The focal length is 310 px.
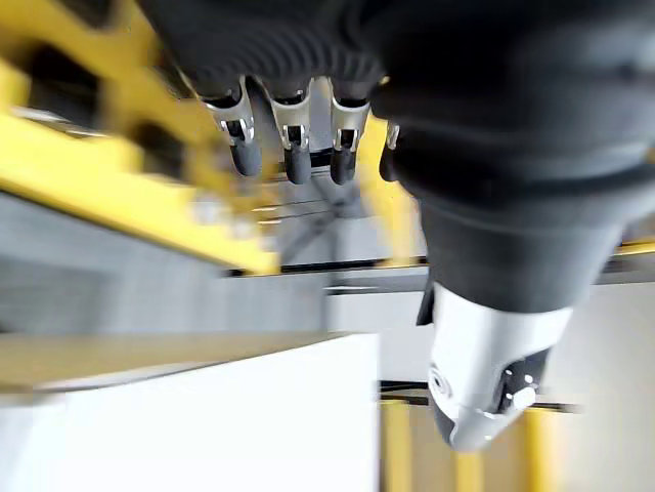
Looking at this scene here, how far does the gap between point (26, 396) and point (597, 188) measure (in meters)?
0.12

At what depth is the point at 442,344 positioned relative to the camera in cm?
7.6

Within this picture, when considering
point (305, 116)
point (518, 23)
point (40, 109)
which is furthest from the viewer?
point (40, 109)

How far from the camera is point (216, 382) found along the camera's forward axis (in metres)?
0.12

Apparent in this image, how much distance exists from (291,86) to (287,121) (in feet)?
0.11

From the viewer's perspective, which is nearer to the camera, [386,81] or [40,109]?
[386,81]

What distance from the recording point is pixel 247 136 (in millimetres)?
140

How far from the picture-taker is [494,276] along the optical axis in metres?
0.06

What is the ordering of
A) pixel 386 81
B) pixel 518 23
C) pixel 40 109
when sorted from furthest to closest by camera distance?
1. pixel 40 109
2. pixel 386 81
3. pixel 518 23

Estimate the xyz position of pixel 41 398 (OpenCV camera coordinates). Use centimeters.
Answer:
(-6.4, 3.1, 6.5)

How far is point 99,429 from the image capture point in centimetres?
7.5

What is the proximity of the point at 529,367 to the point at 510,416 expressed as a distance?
0.055ft

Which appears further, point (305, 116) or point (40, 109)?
point (40, 109)

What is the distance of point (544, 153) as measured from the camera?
46 millimetres

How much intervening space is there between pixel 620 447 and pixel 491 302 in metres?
2.19

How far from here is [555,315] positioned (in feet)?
0.20

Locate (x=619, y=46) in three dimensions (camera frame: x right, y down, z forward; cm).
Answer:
(3.7, -2.7, 4.1)

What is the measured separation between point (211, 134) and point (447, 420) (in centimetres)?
86.5

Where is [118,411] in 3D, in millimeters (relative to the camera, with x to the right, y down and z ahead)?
(-57, 41, 80)

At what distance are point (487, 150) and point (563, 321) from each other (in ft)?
0.13

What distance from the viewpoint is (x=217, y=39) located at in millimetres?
62

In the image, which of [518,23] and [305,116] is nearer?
[518,23]

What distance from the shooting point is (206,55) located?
0.219ft
